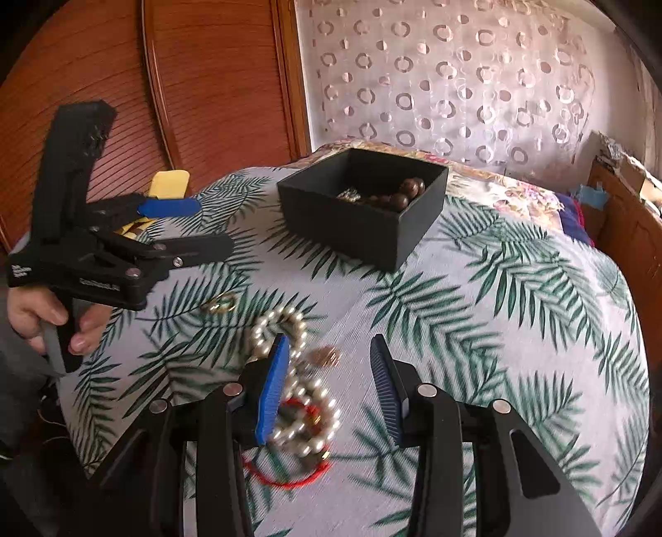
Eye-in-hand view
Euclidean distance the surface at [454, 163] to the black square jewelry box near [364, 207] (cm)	127
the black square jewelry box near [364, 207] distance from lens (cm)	18
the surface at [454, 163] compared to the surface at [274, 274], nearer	surface at [274, 274]
